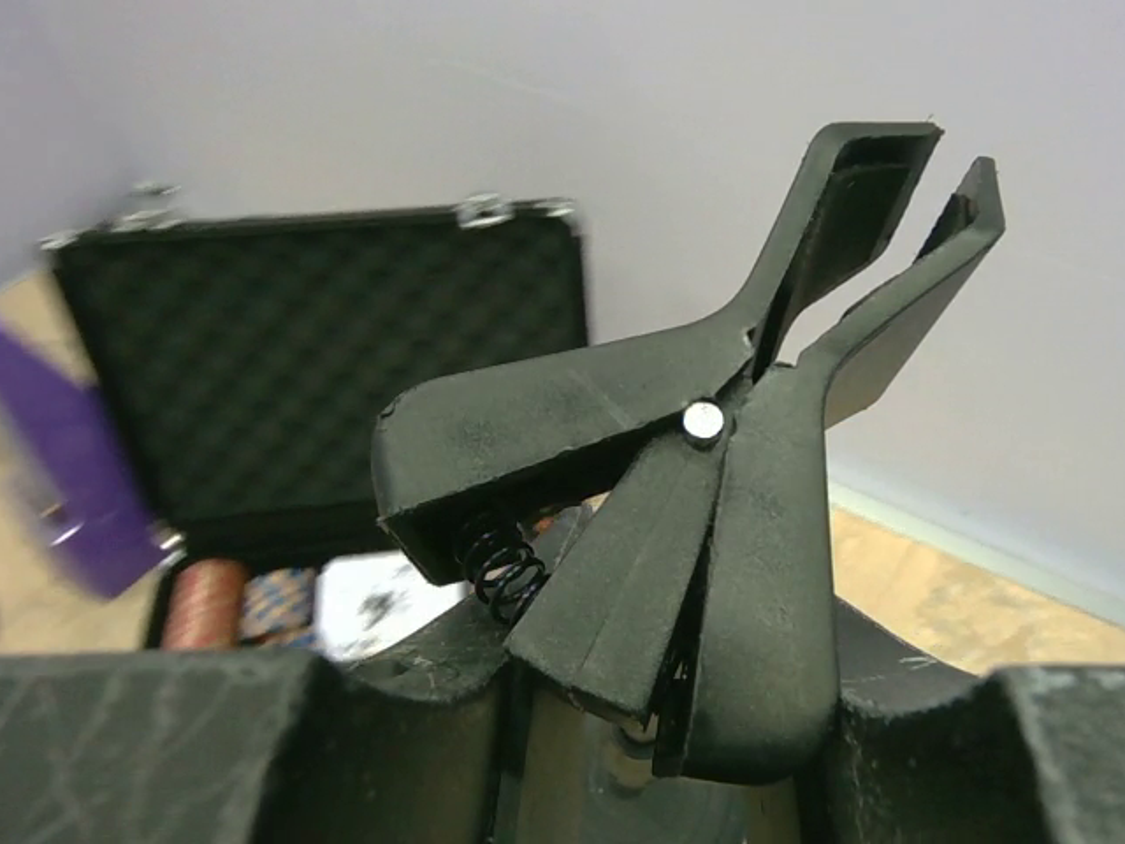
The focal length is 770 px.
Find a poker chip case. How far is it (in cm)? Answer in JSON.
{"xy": [261, 324], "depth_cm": 45.9}
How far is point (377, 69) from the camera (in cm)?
55.8
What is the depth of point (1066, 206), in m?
0.402
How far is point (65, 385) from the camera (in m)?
0.444
